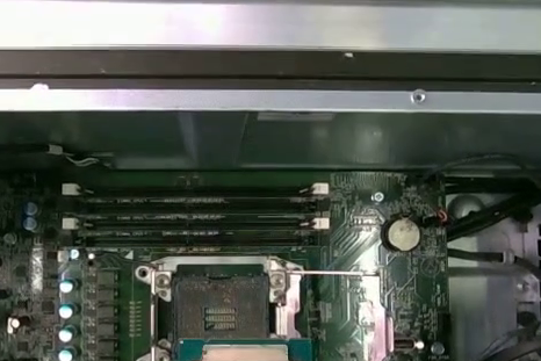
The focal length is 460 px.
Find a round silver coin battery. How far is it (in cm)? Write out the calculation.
Position in the image: (401, 233)
Opposite edges: (386, 241), (419, 229)
Span in pixels = sqrt((419 - 386)**2 + (241 - 229)**2) = 35 px
Physical span ~ 2.2 cm
Depth = focal length * physical span / span in pixels = 460 * 2.2 / 35 = 28.9 cm
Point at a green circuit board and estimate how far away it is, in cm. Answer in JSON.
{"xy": [372, 231], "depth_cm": 28.7}
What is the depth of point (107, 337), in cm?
27.5
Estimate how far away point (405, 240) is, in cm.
28.2
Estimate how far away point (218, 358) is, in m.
0.15
